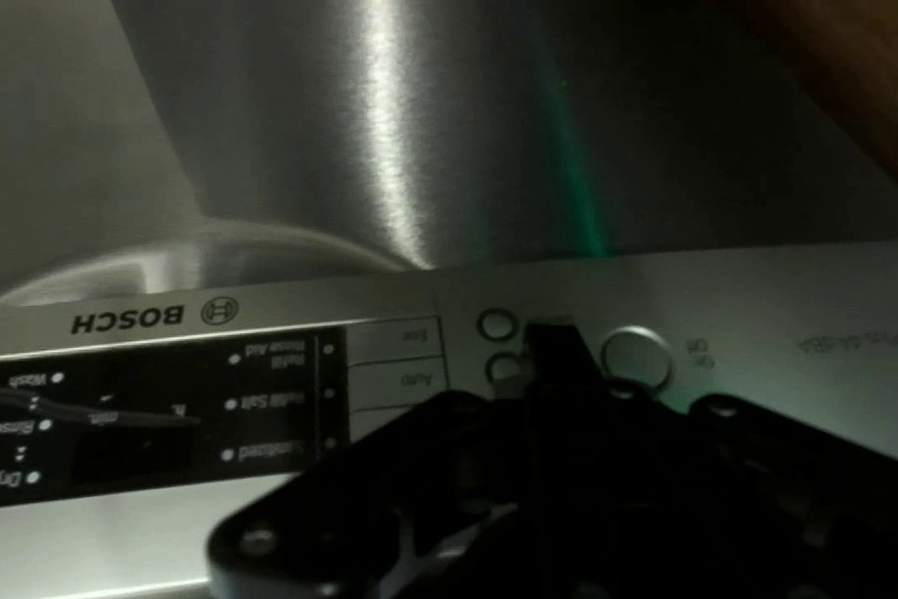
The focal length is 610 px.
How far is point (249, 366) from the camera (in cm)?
18.5
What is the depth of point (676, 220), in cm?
25.5
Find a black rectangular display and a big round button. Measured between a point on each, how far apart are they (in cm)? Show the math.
Black rectangular display: at (114, 421), depth ≈ 17.6 cm
Big round button: at (635, 358), depth ≈ 18.9 cm
Offset across the image ≈ 15.5 cm
Depth offset = 18.9 − 17.6 = 1.3 cm
Total distance = √(offset across the image² + depth offset²) = √(15.5² + 1.3²) = 15.6 cm
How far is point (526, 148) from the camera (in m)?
0.29
